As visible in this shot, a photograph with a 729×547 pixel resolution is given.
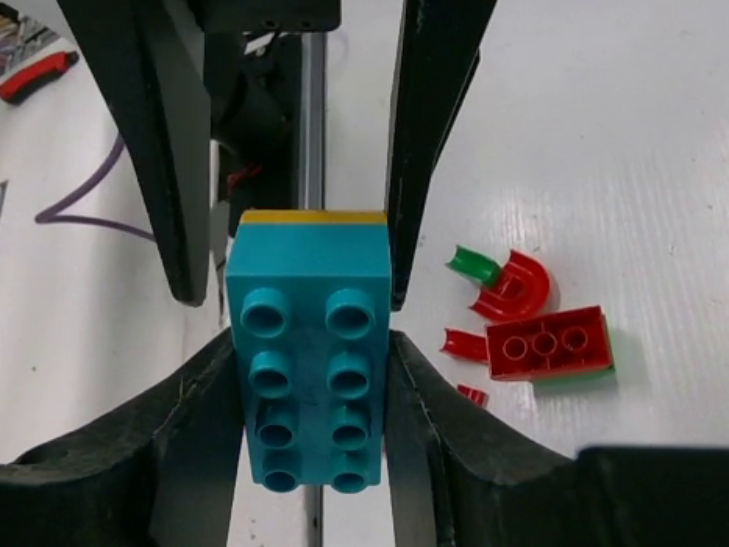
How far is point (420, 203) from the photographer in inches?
5.31

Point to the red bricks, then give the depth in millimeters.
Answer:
(548,344), 339 millimeters

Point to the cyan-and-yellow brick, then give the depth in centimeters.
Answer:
(309, 347), 12.4 centimeters

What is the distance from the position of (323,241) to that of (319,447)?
50 millimetres

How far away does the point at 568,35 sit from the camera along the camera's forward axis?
432mm

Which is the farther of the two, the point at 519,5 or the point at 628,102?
the point at 519,5

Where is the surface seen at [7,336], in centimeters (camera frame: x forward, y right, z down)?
(70.3, -42.2, 7.5)

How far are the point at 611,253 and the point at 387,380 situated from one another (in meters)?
0.29

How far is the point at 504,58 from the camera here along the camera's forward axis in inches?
17.89

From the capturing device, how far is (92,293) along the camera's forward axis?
642 mm

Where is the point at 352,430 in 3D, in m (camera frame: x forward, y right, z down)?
(0.138, -0.003, 0.035)

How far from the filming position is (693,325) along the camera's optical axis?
0.34 m

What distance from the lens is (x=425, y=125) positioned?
12.5cm

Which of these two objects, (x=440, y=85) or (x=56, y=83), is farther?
(x=56, y=83)

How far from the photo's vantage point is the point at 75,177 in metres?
0.72

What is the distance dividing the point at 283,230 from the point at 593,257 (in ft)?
0.97

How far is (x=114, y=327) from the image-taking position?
60.7cm

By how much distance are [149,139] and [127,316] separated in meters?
0.52

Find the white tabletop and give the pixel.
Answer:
[684,128]

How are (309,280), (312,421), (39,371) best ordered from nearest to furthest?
(309,280)
(312,421)
(39,371)
